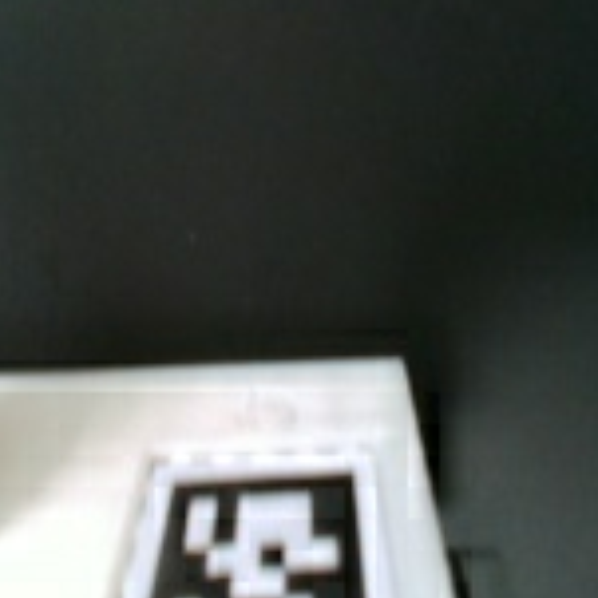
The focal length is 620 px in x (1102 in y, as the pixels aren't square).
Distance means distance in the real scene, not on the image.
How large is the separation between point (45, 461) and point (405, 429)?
0.043m

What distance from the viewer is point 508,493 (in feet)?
0.306

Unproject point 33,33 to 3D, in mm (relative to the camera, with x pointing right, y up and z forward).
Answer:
(-35, 20, 82)

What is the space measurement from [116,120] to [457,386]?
0.052 metres

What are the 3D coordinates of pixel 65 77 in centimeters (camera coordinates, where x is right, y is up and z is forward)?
(-3.1, 1.7, 8.3)

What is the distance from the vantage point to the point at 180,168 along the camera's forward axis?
3.36 inches

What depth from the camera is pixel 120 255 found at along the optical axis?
0.088m

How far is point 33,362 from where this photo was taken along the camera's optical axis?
9.1cm

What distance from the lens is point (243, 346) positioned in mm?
90

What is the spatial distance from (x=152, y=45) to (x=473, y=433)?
0.180 ft

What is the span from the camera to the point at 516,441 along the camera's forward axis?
0.092 meters

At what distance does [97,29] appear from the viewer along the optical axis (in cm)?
8.2

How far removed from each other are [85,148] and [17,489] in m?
0.027

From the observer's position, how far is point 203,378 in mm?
88
